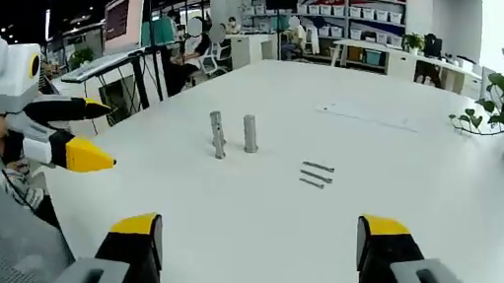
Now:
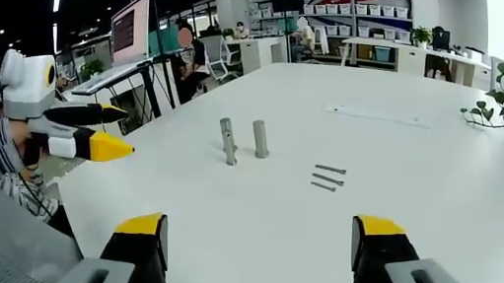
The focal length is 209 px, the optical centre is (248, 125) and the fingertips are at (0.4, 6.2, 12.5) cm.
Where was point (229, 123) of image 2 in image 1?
[219, 117]
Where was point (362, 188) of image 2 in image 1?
[351, 187]
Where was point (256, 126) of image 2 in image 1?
[247, 121]
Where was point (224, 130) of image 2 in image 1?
[214, 124]
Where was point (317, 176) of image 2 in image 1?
[305, 172]
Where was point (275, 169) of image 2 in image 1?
[265, 164]
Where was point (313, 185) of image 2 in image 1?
[301, 181]
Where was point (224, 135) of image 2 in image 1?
[214, 129]
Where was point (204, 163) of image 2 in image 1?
[193, 157]
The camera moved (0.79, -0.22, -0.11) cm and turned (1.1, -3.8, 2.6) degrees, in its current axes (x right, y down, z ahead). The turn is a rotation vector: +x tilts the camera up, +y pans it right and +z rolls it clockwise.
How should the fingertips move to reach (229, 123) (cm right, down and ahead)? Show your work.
Same point in image 1: (219, 117)
Lens distortion: small
Without the rotation = (219, 117) rotated by (-1.1, 3.8, -2.6) degrees = (233, 122)
Parallax in x = 233 − 229 = 4 px, too small to triangulate
Estimated depth ≈ 37.6 cm
Right of the camera = (x − centre x) × depth / focal length = (229 − 248) × 37.6 / 209 = -3.4 cm
Down from the camera = (y − centre y) × depth / focal length = (123 − 125) × 37.6 / 209 = -0.4 cm
From the fingertips = (right, down, depth) − fingertips = (-3.4, -0.4, 37.6) − (0.4, 6.2, 12.5) = (-3.8, -6.6, 25.1) cm
Between the fingers? no
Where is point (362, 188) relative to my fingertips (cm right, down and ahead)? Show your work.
Same point in image 1: (351, 187)
Lens distortion: too large to triangulate
Estimated depth ≈ 26.0 cm
Right of the camera ≈ 16.4 cm
Down from the camera ≈ 9.1 cm
From the fingertips = (right, down, depth) − fingertips = (16.4, 9.1, 26.0) − (0.4, 6.2, 12.5) = (16.0, 2.9, 13.5) cm
Between the fingers? no
